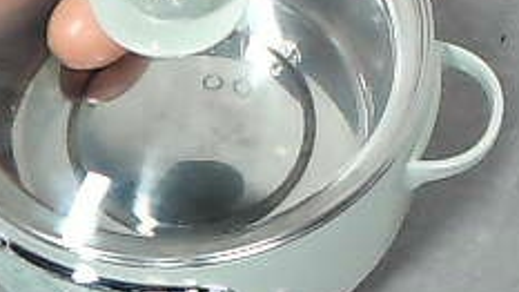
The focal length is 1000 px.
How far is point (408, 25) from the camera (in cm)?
47.5
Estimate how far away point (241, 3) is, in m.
0.44
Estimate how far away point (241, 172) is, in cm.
55.5
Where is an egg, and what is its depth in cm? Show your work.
Location: (81, 43)
Endpoints: (60, 2), (98, 67)
Size in pixels = √((98 - 60)² + (67 - 2)²) = 75 px
True size ≈ 3.9 cm
Depth = focal length · true size / size in pixels = 1000 · 3.9 / 75 = 52.0 cm
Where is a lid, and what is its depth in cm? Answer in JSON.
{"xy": [210, 168], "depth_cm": 55.6}
